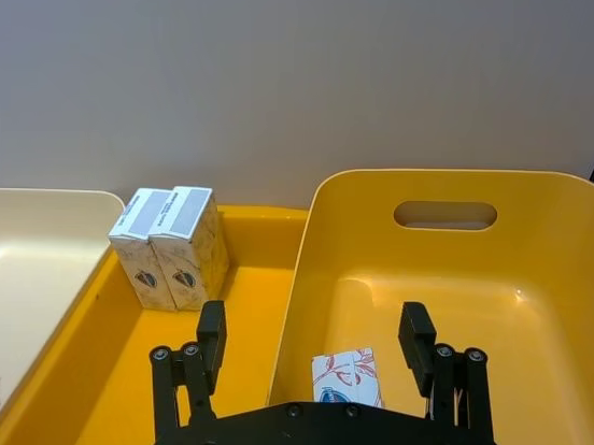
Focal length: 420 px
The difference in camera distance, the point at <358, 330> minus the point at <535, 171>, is five centimetres.
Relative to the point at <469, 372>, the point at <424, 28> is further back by twelve centimetres.
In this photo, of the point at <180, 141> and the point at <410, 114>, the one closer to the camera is the point at <410, 114>.
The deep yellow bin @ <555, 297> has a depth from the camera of thirty-five centimetres.
